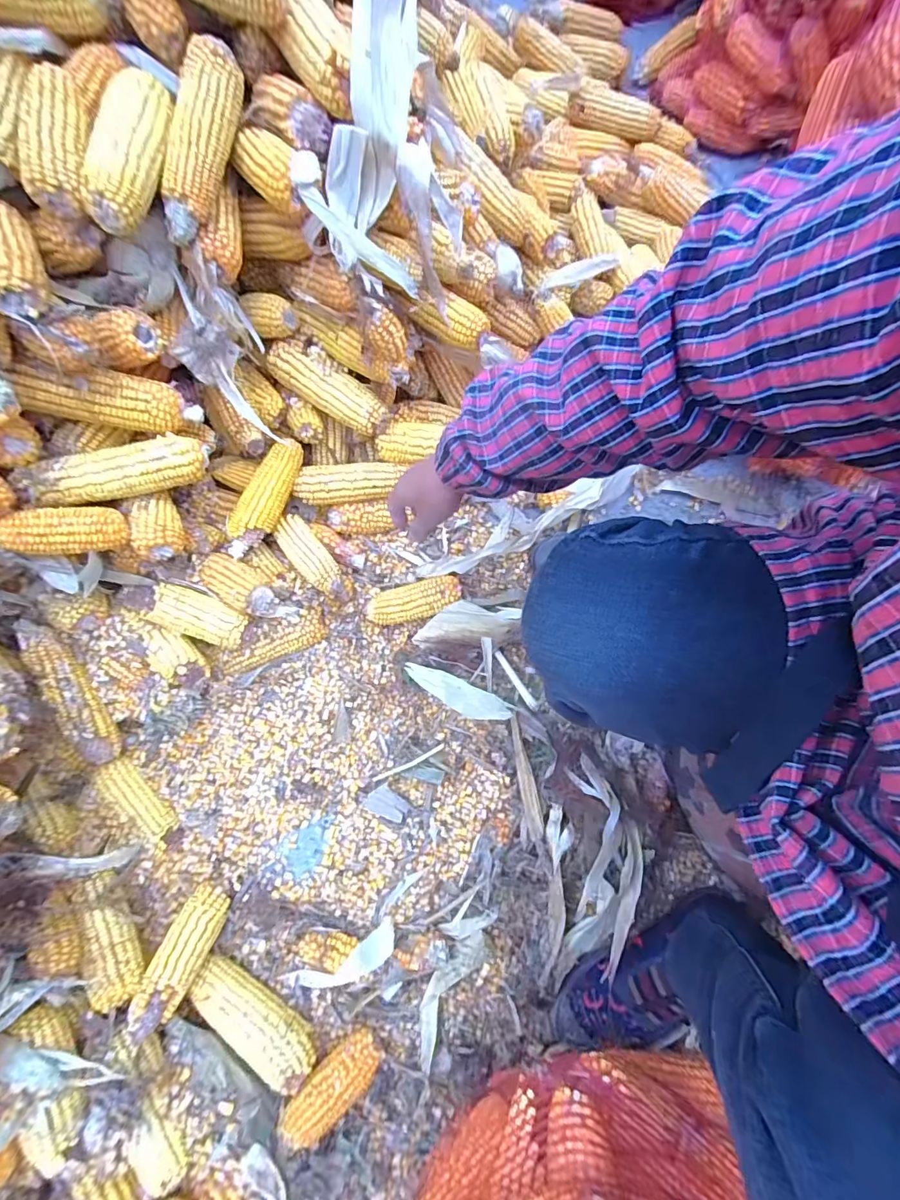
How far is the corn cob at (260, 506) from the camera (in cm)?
61.0
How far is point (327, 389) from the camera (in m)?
0.60
